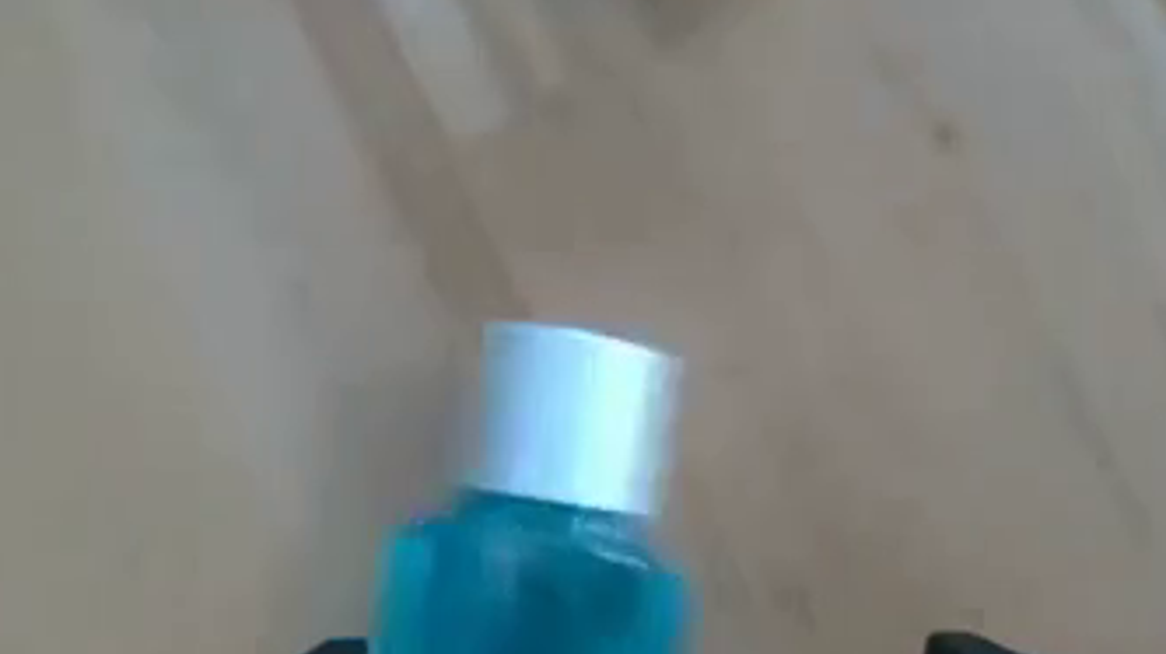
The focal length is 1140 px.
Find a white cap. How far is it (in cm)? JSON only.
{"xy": [579, 389], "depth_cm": 13.4}
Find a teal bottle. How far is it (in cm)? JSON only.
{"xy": [530, 592], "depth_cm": 13.4}
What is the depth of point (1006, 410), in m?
0.141
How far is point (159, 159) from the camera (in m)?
0.162
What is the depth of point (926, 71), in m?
0.144
